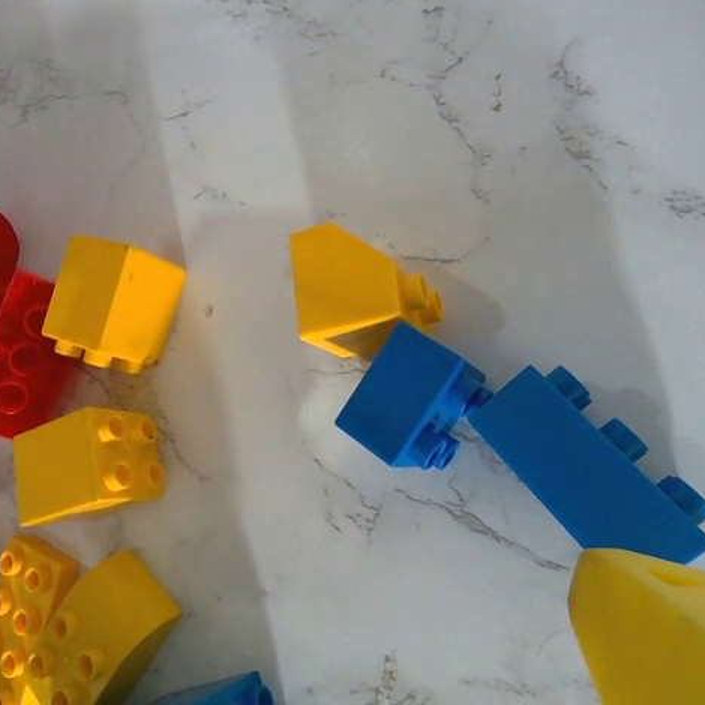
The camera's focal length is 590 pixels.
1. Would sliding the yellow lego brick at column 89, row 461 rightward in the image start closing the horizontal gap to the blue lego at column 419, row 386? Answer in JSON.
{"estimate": "yes"}
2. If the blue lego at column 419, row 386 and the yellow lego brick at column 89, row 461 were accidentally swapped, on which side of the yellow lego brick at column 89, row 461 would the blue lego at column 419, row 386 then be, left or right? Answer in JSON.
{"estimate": "left"}
